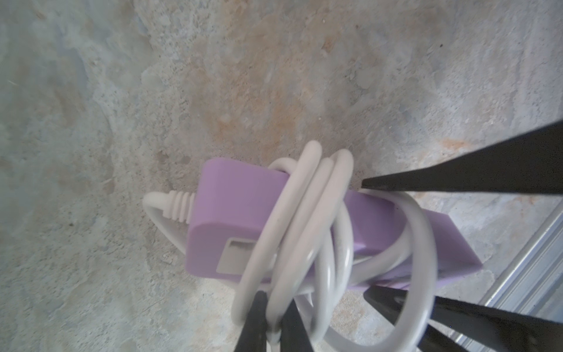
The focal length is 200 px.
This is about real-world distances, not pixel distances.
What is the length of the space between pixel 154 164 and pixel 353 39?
0.131 meters

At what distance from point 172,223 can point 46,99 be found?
80mm

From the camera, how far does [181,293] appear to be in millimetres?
127

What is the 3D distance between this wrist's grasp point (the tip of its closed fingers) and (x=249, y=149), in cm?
7.4

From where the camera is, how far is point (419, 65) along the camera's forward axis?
125 mm

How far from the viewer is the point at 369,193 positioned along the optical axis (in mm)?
102

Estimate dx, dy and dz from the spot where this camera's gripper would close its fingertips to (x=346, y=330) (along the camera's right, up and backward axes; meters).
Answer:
(0.060, -0.061, -0.065)

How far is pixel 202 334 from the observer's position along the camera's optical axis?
136mm

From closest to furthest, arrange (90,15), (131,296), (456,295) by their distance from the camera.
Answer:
1. (90,15)
2. (131,296)
3. (456,295)

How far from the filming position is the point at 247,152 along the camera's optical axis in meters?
0.116

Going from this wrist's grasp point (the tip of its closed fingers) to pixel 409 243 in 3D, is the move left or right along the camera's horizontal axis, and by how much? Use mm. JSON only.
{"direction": "right", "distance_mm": 57}

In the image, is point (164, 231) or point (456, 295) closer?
point (164, 231)

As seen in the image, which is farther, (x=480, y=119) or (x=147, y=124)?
(x=480, y=119)

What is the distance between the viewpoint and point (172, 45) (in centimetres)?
9.8

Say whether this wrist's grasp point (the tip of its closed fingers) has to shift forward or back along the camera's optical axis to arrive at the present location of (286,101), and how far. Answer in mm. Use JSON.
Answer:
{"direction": "forward", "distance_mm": 19}

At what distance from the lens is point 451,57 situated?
0.128m

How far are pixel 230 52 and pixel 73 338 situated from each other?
0.184m

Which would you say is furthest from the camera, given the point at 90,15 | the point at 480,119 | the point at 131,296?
the point at 480,119

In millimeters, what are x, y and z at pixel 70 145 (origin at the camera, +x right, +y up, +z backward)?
(-103, 19, -99)

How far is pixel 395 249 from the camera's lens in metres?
0.084

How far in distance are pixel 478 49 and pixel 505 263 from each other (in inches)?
7.03

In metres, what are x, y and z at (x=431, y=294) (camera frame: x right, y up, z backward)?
(0.057, -0.037, -0.070)

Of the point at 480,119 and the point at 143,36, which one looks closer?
the point at 143,36

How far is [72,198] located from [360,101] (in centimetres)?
17.1

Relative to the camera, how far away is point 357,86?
0.395ft

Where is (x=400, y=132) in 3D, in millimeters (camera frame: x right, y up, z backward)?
(86, 33, -133)

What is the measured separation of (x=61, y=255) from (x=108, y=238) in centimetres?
2.6
